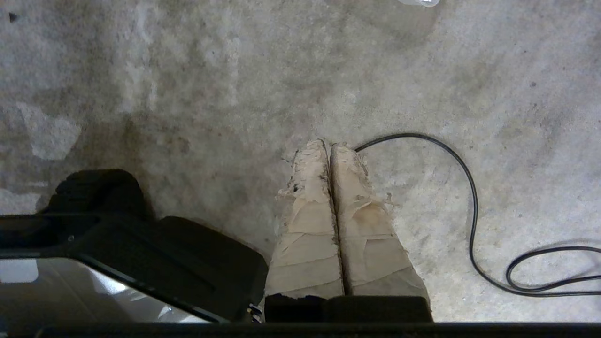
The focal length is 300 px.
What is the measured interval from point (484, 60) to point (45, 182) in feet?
2.361

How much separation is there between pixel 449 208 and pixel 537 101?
20.2cm

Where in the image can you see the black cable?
[475,206]

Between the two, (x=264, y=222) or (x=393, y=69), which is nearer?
(x=393, y=69)

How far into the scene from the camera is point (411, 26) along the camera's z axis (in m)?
0.405

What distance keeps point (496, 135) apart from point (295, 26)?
0.340 m

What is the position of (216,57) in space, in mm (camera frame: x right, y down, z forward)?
(-118, -163, 430)

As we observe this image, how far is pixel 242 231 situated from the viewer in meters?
0.526

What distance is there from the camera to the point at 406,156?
0.467 metres

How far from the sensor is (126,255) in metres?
0.287

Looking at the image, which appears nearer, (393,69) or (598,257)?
(393,69)

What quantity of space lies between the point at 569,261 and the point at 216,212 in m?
0.633

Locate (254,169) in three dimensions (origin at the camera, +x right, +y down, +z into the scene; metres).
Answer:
(-0.072, -0.002, 0.486)

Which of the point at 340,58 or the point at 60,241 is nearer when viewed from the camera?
the point at 60,241

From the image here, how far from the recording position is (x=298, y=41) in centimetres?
41.8

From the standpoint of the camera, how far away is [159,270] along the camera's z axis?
301 millimetres

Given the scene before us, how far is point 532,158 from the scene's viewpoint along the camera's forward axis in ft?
1.522

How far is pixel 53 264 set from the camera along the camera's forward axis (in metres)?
0.255
